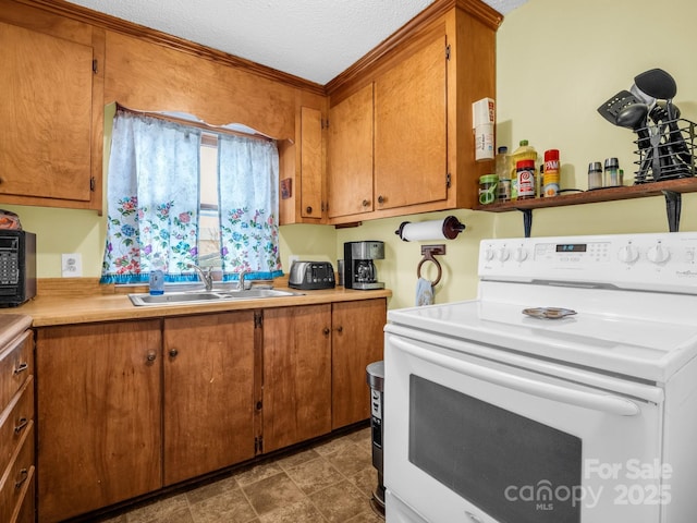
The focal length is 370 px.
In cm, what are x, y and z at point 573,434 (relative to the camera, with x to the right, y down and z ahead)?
(47, 36, 76)

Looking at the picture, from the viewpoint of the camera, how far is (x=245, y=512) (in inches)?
60.2

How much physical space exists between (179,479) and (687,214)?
87.8 inches

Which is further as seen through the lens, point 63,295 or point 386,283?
point 386,283

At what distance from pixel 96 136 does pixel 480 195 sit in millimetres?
1810

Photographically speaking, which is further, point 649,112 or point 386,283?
point 386,283

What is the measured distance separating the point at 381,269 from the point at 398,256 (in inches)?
7.1

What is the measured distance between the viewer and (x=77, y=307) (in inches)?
59.6

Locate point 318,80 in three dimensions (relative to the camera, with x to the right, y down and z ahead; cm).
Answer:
(-19, -118, 237)

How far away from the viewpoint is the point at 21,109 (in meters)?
1.56

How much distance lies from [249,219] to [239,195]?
0.55 ft

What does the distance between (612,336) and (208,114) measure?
6.81ft

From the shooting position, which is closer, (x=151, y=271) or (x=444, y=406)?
(x=444, y=406)

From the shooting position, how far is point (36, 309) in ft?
4.76

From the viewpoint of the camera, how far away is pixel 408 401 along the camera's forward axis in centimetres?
115

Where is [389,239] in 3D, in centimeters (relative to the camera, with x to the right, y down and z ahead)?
(26, -14, 236)

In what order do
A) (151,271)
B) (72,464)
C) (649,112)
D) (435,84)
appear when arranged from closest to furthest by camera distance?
(649,112) → (72,464) → (435,84) → (151,271)

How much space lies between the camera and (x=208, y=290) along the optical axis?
2.17 metres

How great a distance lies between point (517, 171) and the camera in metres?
1.52

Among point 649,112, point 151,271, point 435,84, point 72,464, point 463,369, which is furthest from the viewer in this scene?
point 151,271

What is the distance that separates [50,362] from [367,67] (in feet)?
6.79

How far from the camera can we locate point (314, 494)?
1.64 meters

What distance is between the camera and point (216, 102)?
2055 mm
